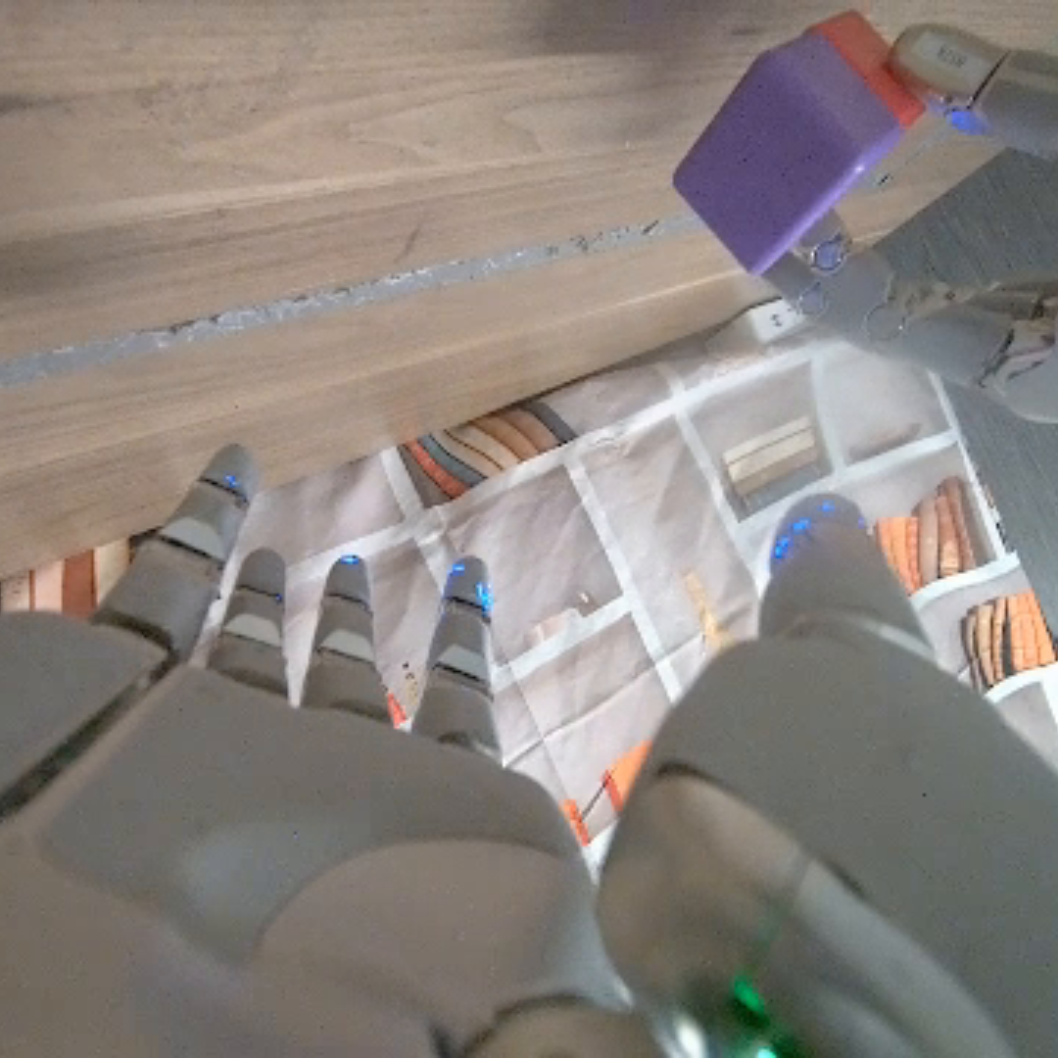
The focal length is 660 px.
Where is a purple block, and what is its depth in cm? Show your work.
Location: (803, 130)
Endpoints: (730, 98), (834, 202)
Size in pixels = sqrt((834 - 730)^2 + (202 - 98)^2) = 147 px
Physical size ≈ 4.0 cm
Distance from the camera = focal length * physical size / size in pixels = 660 * 4.0 / 147 = 18.0 cm
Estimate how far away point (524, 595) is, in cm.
60.2
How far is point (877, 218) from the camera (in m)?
0.646
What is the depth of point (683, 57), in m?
0.277
